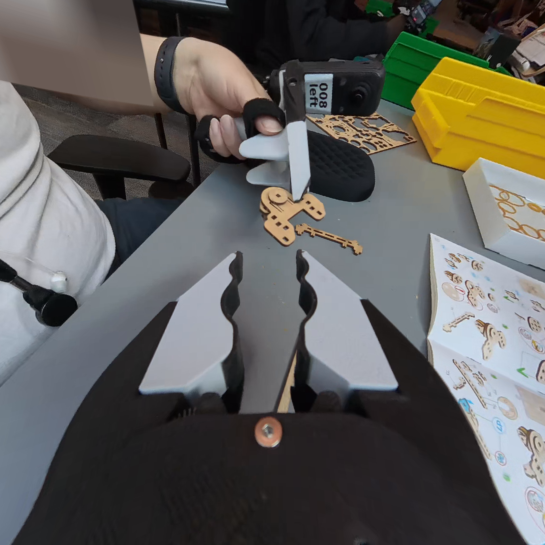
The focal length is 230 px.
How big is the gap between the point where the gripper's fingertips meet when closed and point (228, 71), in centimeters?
18.9

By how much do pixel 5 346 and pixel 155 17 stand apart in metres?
3.528

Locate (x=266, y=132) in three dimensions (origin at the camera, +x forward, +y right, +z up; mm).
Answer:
(201, -6, 122)

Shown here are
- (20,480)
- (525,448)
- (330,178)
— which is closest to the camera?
(20,480)

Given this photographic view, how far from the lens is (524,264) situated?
0.950ft

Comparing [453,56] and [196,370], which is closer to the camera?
[196,370]

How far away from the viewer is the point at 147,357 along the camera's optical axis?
0.071m

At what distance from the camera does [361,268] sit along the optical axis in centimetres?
23.6

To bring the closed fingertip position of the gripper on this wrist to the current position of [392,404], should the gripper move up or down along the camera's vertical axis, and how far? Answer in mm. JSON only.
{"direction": "down", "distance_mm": 47}

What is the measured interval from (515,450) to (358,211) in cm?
24.7

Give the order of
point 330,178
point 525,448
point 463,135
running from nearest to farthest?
point 525,448 < point 330,178 < point 463,135

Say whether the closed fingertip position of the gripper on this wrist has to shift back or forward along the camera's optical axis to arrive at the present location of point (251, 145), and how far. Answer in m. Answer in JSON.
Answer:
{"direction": "forward", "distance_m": 0.047}

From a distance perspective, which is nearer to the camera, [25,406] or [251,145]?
[25,406]

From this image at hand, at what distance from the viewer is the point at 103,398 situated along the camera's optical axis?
60mm

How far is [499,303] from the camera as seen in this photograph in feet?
0.757

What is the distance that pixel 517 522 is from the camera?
0.139 m

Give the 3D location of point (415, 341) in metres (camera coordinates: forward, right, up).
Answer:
(0.200, 0.125, -0.061)

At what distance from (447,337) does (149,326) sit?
23.5 cm

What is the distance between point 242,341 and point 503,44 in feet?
4.124

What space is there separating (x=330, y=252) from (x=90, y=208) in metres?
0.302

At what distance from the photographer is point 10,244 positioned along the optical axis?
0.639 feet

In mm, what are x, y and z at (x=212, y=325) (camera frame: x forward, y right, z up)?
(82, -22, -19)

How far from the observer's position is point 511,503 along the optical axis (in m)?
0.144

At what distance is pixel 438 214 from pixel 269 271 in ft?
0.878

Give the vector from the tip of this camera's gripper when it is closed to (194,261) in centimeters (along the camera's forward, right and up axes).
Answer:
(5.1, -6.8, -0.3)

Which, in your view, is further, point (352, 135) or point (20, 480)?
point (352, 135)

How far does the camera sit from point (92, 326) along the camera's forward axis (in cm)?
16.0
